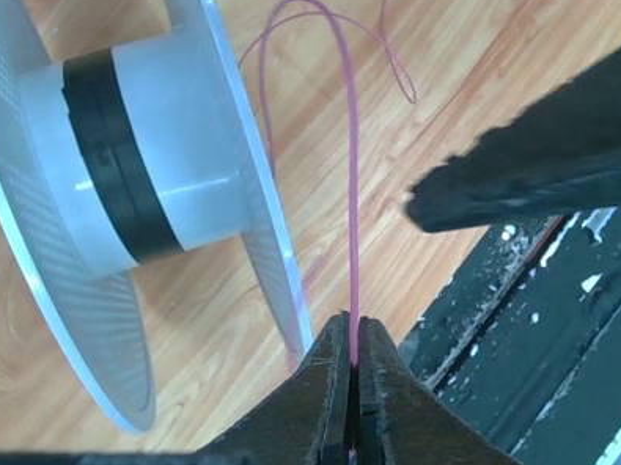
**Question:** Kindly provide the distance between the surface at x=321, y=230 and the surface at x=582, y=406.
**Answer:** 7.9 inches

**Question:** Taking depth into account, what's the distance between the surface at x=202, y=362 and the surface at x=205, y=354?
**Answer:** 0.2 inches

**Question:** Can you tell how far the surface at x=205, y=426 is from the camera?
**Answer:** 15.0 inches

**Question:** Between the surface at x=282, y=161 and the surface at x=569, y=62, how far is it?
**Answer:** 7.3 inches

